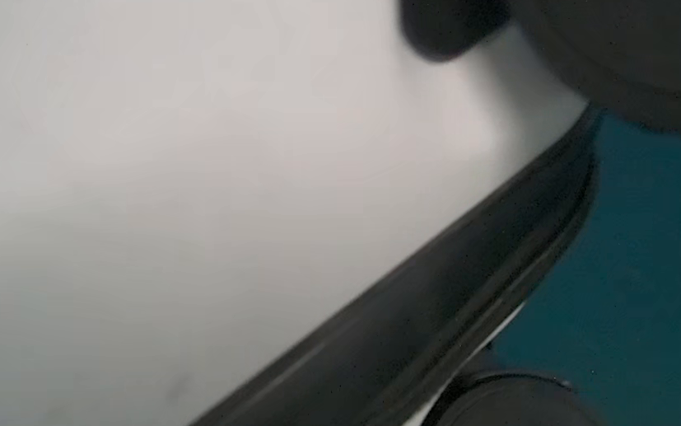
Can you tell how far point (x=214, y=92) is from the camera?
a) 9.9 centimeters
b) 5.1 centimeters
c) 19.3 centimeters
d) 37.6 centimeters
b) 5.1 centimeters
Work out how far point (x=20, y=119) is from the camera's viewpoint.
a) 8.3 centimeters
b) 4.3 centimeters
b) 4.3 centimeters
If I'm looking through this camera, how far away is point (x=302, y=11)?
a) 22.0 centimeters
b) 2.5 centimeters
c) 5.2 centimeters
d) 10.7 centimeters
c) 5.2 centimeters
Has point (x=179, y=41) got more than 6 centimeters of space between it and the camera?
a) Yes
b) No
b) No
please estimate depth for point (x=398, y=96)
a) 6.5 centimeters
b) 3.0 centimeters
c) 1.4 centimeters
a) 6.5 centimeters
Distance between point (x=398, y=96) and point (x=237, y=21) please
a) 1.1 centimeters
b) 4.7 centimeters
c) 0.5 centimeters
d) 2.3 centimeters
d) 2.3 centimeters
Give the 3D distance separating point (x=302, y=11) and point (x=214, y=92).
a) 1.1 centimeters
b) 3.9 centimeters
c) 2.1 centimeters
a) 1.1 centimeters
